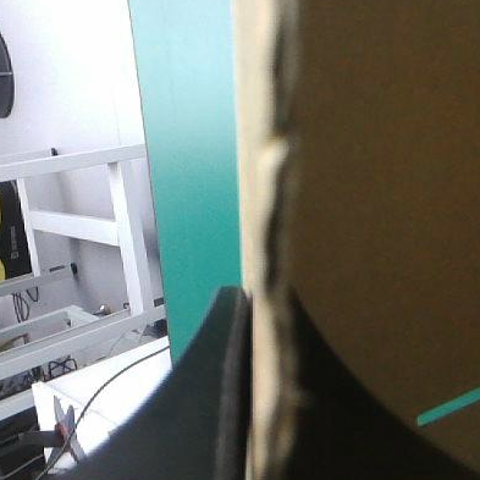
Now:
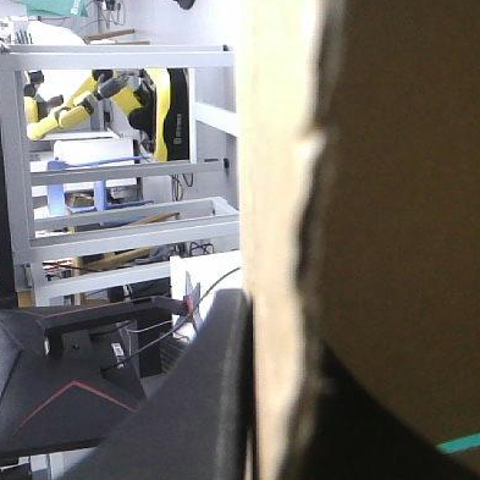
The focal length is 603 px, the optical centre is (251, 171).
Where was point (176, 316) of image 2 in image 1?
[50, 449]
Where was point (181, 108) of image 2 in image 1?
[14, 219]
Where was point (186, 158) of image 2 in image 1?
[27, 271]
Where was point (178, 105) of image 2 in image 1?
[10, 217]
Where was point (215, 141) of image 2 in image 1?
[58, 247]
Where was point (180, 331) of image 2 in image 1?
[57, 465]
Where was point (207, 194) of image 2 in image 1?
[57, 306]
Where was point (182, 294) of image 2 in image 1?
[53, 424]
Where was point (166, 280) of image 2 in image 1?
[30, 411]
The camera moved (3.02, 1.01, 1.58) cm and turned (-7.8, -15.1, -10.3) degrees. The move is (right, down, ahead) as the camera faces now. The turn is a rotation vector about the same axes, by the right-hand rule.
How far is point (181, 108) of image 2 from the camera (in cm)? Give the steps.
In image 1: (14, 219)
Lens distortion: small
Corrected for the turn = (14, 219) rotated by (7.8, 15.1, 10.3) degrees = (186, 110)
Disparity in x = 186 - 181 = 5 px, too small to triangulate
Depth by eye ≈ 347.3 cm
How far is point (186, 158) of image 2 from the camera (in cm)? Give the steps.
In image 1: (27, 271)
Lens distortion: small
Corrected for the turn = (27, 271) rotated by (7.8, 15.1, 10.3) degrees = (190, 160)
Disparity in x = 190 - 186 = 4 px, too small to triangulate
Depth by eye ≈ 352.1 cm
